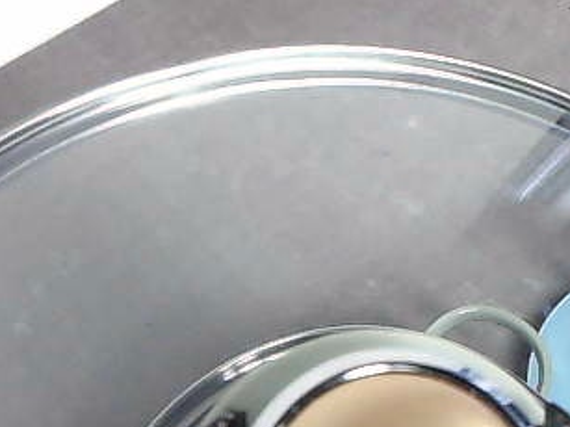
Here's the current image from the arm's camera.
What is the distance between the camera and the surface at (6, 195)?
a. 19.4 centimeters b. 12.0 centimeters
a. 19.4 centimeters

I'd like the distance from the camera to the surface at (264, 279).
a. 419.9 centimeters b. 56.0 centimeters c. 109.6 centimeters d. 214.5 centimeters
b. 56.0 centimeters

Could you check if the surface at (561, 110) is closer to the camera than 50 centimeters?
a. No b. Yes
b. Yes

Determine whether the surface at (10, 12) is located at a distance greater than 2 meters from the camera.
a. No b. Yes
a. No

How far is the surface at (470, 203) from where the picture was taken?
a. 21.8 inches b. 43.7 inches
a. 21.8 inches

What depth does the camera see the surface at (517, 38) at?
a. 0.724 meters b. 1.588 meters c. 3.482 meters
a. 0.724 meters

